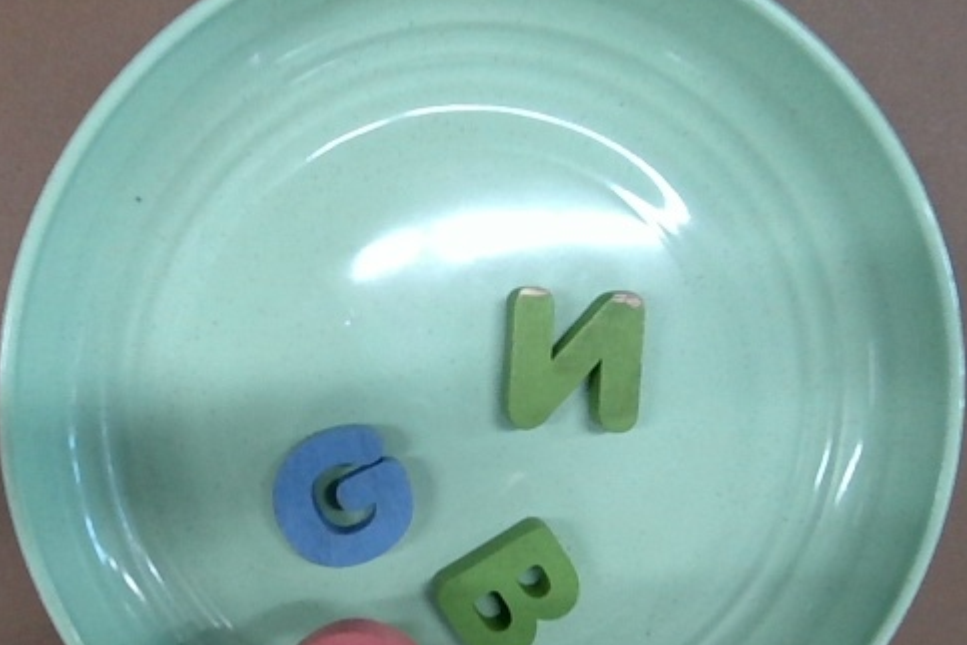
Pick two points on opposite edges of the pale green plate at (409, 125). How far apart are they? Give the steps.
True size ≈ 19.2 cm
Opposite edges: (12, 289), (961, 394)
Size in pixels = √((961 - 12)² + (394 - 289)²) = 955 px
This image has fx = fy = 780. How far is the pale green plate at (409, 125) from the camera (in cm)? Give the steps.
Distance = focal length × true size / size in pixels = 780 × 19.2 / 955 = 15.7 cm
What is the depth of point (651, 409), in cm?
17.9
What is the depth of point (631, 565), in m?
0.18
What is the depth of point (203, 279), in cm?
17.1
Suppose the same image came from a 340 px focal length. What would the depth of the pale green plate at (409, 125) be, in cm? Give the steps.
Distance = focal length × true size / size in pixels = 340 × 19.2 / 955 = 6.8 cm
